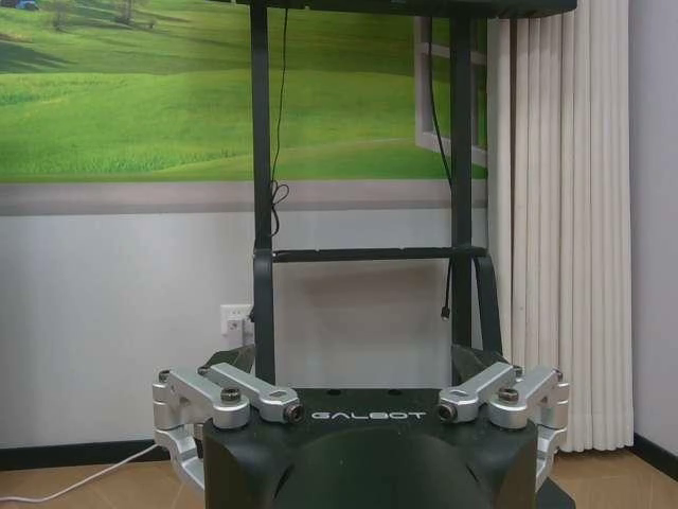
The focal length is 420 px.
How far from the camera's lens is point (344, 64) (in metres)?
1.145

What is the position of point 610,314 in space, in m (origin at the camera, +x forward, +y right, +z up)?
(1.099, 0.739, -0.153)

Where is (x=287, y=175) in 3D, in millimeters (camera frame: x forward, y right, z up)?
(1147, -127, 225)

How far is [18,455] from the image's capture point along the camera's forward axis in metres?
1.112

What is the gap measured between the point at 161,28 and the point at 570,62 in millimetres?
1073

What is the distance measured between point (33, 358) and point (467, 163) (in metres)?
1.263

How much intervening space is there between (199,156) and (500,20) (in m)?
0.861

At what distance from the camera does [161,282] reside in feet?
3.705

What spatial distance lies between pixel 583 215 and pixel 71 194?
135.0 centimetres

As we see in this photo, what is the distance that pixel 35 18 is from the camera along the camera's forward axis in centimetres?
106.0

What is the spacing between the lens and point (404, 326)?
120.3 centimetres

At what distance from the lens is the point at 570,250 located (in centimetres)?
108.4

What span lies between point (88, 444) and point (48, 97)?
93.6 cm

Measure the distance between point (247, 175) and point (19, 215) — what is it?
1.976ft

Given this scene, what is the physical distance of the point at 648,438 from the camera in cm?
110.3

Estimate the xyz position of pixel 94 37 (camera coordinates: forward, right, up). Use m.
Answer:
(1.077, -0.624, 0.573)

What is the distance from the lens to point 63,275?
3.618ft

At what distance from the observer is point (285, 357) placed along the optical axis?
1172 mm
